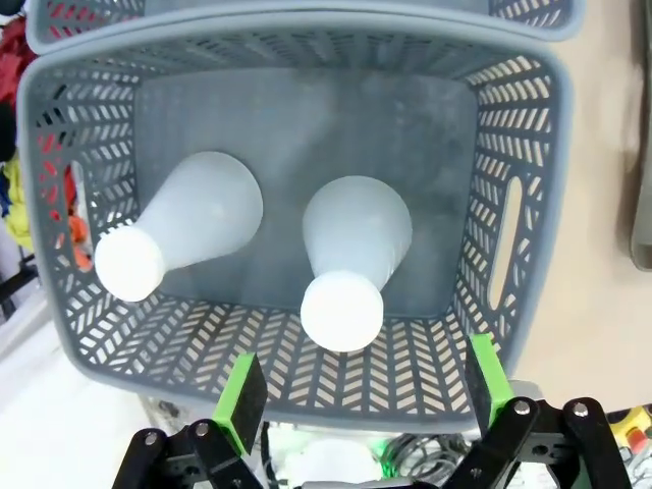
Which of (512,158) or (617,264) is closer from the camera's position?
(512,158)

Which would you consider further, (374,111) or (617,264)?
(617,264)

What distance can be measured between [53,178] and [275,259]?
7.42 inches

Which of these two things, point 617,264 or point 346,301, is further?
point 617,264

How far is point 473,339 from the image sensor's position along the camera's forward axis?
0.410ft

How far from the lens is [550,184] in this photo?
15.2 cm

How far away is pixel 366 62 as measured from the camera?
0.22 meters

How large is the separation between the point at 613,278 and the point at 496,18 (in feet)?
0.97

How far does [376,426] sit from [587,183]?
0.26m

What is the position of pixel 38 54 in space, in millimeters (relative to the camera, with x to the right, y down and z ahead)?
(-184, -123, 155)

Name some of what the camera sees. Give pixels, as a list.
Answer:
- grey basket (509, 233)

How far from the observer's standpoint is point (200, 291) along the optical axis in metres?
0.33

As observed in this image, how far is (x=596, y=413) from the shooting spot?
0.08m

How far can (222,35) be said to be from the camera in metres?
0.15

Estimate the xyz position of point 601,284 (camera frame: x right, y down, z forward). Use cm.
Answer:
(26.7, 3.4, 29.4)

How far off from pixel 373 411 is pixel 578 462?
16.1 centimetres

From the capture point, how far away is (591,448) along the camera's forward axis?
0.221 feet

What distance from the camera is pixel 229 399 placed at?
4.39 inches
